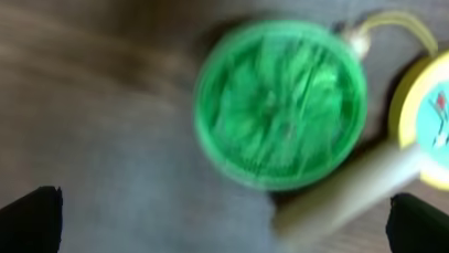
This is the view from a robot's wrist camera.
Relative to the gripper, the green round toy near <281, 99> is on the right.
Moving straight along its axis, the tool tip reaches the level of the green round toy near <281, 99> after 21 mm.
